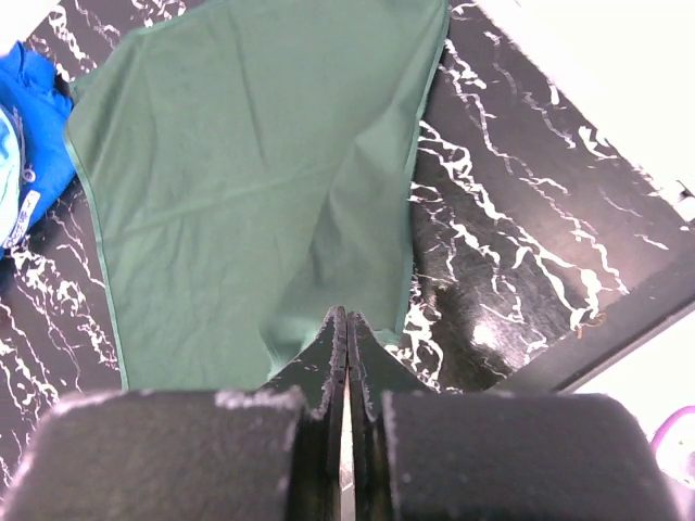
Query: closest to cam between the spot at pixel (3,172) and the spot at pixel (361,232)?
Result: spot at pixel (361,232)
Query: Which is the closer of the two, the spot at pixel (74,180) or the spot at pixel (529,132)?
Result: spot at pixel (529,132)
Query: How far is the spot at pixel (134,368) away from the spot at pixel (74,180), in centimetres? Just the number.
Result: 25.2
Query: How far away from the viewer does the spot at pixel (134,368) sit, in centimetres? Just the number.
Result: 50.0
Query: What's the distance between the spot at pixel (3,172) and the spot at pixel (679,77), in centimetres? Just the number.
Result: 74.7
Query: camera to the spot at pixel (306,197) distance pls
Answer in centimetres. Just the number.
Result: 45.5
